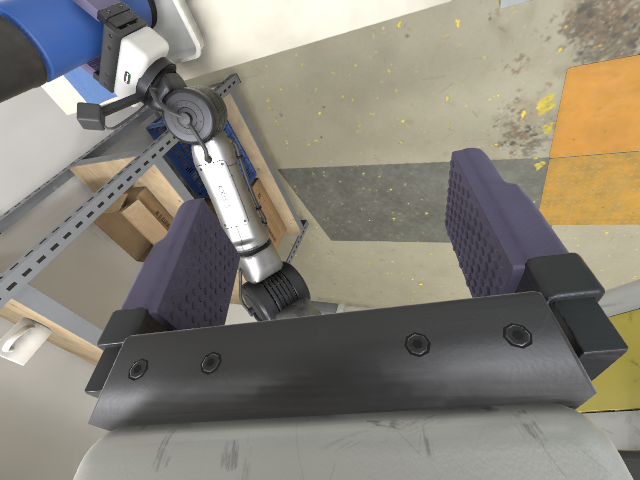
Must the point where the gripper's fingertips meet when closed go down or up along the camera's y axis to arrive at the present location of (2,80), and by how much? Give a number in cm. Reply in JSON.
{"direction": "up", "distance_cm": 14.7}

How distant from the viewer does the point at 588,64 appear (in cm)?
94.0

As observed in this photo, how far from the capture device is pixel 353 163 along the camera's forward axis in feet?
4.845

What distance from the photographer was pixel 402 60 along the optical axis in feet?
3.574

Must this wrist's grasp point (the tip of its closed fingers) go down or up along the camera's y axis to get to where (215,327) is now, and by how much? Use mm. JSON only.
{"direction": "down", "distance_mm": 32}

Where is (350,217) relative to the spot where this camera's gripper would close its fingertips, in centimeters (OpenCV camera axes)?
(16.8, -11.5, 162.6)

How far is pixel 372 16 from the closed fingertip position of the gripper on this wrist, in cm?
37.4

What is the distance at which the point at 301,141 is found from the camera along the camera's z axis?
1.474 m

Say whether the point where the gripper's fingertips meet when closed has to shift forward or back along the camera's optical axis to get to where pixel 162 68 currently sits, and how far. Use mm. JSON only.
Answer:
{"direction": "forward", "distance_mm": 272}

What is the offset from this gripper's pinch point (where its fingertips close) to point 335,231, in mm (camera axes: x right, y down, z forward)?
(90, -40, 1757)

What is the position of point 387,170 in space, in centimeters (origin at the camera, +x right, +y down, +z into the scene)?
(31.3, -32.3, 144.7)

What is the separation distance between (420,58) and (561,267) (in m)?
1.215

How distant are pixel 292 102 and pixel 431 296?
1.495m

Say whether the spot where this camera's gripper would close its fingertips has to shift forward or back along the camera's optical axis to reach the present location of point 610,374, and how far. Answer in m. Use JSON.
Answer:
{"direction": "forward", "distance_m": 0.100}

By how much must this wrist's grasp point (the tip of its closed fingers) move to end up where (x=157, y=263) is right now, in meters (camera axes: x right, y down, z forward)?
(-0.057, 0.020, -0.028)

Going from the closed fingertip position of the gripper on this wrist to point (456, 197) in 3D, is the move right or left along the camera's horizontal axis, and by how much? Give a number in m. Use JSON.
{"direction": "right", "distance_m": 0.044}

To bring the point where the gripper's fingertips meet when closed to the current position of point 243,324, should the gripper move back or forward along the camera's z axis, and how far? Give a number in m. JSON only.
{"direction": "back", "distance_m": 0.059}

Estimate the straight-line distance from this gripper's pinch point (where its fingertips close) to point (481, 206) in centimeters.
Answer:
5.9

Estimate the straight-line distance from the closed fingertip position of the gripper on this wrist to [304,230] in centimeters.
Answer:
173.6

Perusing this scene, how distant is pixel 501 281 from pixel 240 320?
2137 mm
